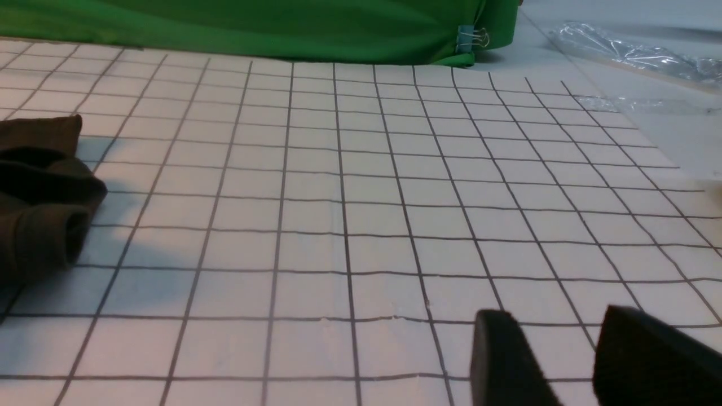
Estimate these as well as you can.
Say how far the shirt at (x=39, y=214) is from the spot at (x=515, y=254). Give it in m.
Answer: 0.300 m
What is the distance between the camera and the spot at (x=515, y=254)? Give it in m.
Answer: 0.370 m
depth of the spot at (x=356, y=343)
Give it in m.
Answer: 0.293 m
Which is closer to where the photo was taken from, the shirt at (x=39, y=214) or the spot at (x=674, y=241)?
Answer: the shirt at (x=39, y=214)
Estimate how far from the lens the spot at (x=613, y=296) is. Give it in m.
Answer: 0.344 m
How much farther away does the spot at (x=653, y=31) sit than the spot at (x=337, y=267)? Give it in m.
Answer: 0.502 m
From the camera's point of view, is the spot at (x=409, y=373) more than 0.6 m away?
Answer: no
